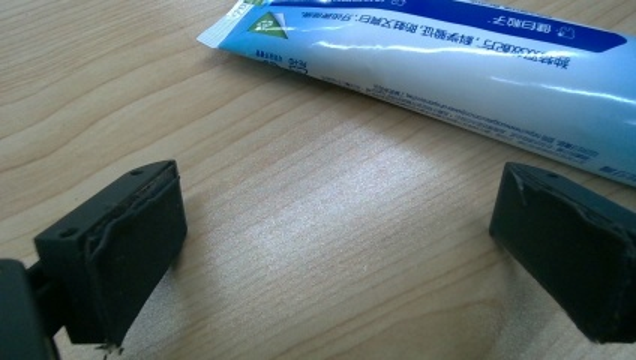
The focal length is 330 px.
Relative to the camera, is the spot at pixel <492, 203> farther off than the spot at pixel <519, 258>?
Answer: Yes.
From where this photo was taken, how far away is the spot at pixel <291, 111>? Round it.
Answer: 0.12 meters.
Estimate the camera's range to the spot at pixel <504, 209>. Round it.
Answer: 0.08 meters.
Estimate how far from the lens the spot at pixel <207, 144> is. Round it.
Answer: 0.11 meters.
